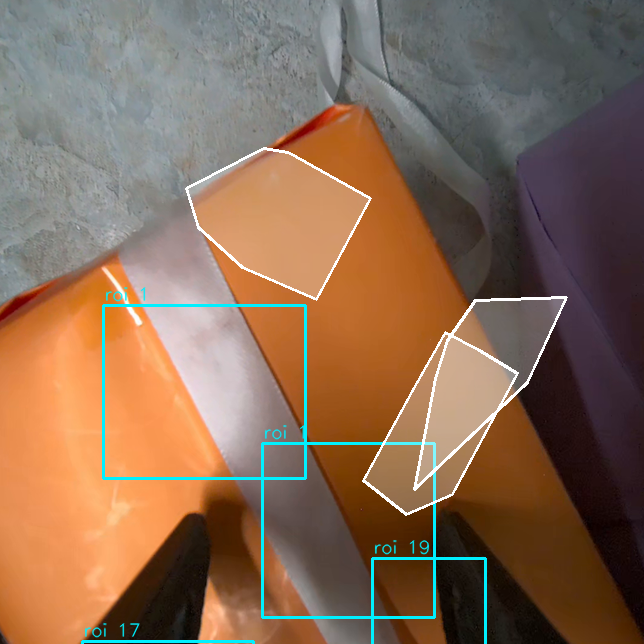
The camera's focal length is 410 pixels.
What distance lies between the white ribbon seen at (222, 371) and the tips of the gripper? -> 4.2 cm
